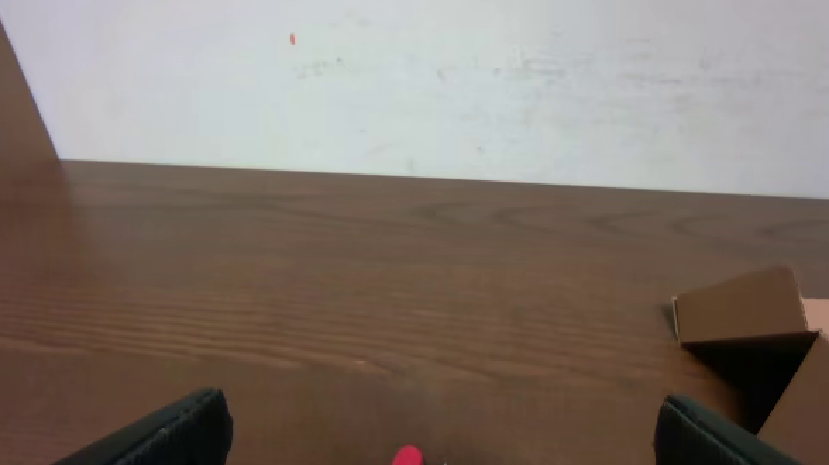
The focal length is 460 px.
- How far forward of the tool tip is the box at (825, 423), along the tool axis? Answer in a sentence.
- I'd say 8.4 centimeters.
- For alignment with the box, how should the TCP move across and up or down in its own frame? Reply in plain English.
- 18.0 centimeters to the right and 9.0 centimeters down in the gripper's own frame.
